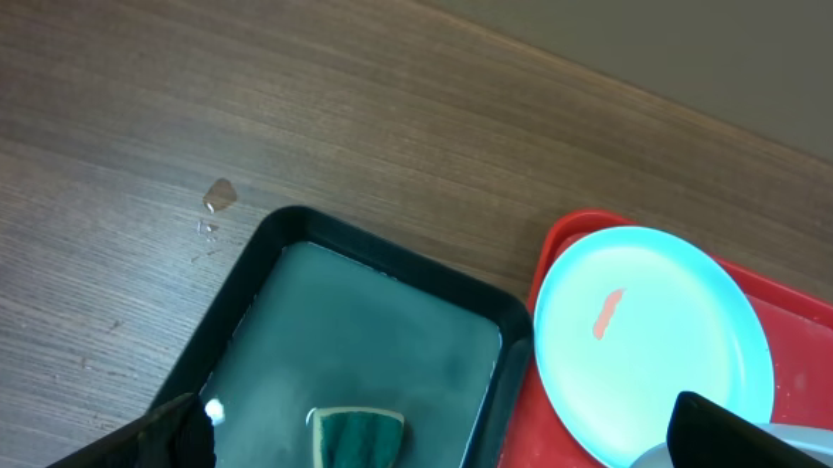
If you ran np.fliplr on the photo, which side would the smeared plate at 649,333 appear on, left or right?
a. right b. left
b
For the smeared plate at 649,333 to come early in a sideways sweep across the picture, which side should the sweep start on, right or left?
a. right b. left
a
